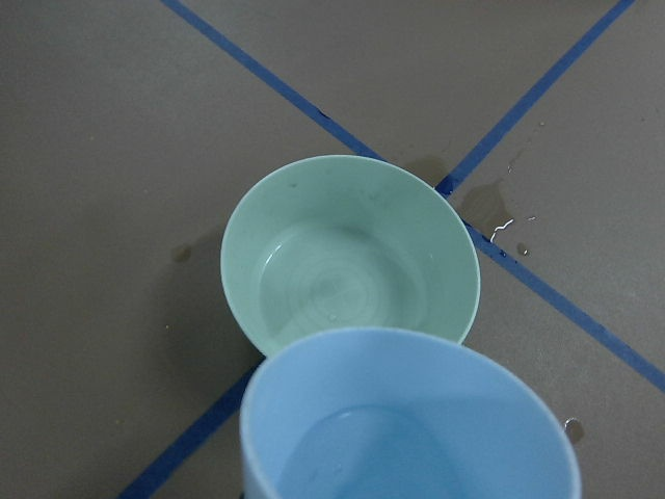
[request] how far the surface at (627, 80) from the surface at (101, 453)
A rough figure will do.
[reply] 44 cm.
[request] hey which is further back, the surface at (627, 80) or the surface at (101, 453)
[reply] The surface at (627, 80).
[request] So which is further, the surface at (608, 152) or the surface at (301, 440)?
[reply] The surface at (608, 152).
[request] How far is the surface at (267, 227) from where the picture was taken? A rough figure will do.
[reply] 25 cm.
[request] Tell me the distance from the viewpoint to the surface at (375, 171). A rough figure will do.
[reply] 25 cm.
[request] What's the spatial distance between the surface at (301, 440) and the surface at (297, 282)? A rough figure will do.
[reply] 12 cm.
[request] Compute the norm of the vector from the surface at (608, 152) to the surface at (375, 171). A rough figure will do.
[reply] 20 cm.
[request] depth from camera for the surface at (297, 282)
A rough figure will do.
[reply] 25 cm.
